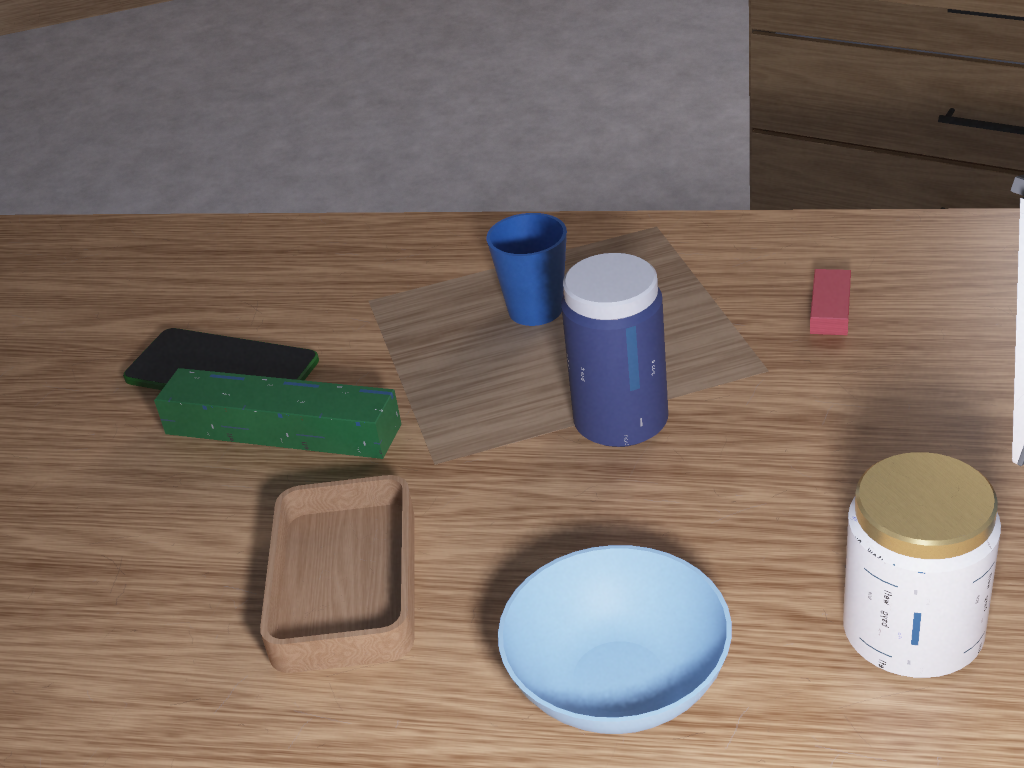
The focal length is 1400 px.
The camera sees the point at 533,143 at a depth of 3.006 meters.
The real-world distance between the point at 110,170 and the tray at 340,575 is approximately 2.353 meters.
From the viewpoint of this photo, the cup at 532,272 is 1.158 meters away.
